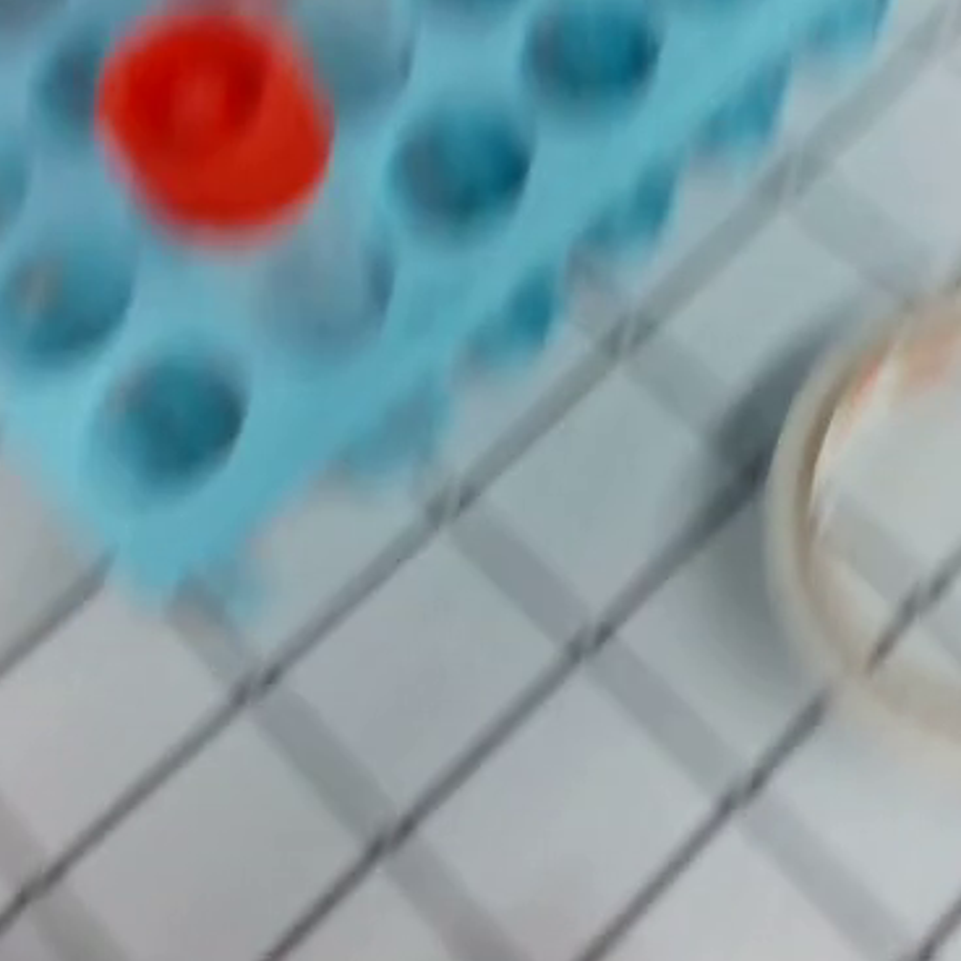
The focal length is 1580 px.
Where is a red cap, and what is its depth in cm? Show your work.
Pixel: (210, 108)
Opposite edges: (156, 21), (280, 223)
Span in pixels = sqrt((280 - 156)^2 + (223 - 21)^2) = 237 px
Actual span: about 3.4 cm
Depth = focal length * actual span / span in pixels = 1580 * 3.4 / 237 = 22.7 cm
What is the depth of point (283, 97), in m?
0.230
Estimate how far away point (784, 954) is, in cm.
27.4
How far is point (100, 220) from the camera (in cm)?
29.7
